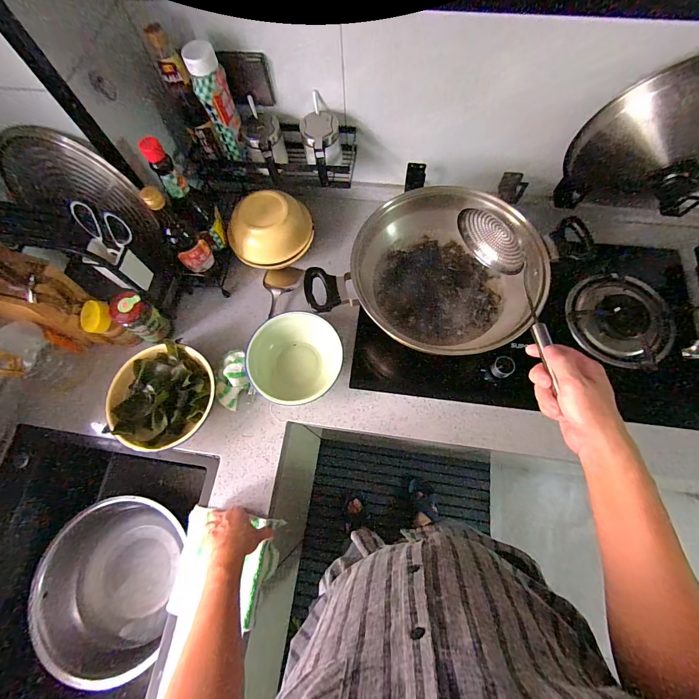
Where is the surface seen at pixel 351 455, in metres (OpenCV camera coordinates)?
(0.008, 0.421, 1.351)

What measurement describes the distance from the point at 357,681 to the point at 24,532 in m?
0.819

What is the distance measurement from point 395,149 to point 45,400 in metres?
0.920

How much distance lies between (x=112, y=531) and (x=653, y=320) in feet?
4.209

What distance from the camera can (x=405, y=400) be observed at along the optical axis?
696 millimetres

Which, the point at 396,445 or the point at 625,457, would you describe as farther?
the point at 396,445

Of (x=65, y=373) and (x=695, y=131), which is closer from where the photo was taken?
(x=695, y=131)

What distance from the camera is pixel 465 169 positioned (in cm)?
77.6

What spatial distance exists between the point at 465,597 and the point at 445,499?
1.092m

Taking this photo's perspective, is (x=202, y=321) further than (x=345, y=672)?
Yes

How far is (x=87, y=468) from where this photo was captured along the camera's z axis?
81.6 centimetres

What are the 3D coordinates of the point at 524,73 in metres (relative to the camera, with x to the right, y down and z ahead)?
(0.324, -0.512, 0.630)

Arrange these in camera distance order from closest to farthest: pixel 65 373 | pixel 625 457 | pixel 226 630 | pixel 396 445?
pixel 625 457, pixel 226 630, pixel 65 373, pixel 396 445

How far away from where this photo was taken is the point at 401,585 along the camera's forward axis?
0.337 metres

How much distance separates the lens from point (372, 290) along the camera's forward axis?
68.3 cm

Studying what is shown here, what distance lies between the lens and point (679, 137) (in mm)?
583

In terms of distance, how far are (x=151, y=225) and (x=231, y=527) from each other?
581mm

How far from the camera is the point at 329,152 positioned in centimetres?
70.5

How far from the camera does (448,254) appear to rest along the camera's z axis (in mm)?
722

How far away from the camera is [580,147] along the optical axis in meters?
0.671

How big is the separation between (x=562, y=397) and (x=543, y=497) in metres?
1.127

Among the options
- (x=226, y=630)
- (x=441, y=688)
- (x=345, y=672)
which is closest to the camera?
(x=441, y=688)

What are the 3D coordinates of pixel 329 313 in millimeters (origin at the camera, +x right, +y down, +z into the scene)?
(-43, -76, 715)
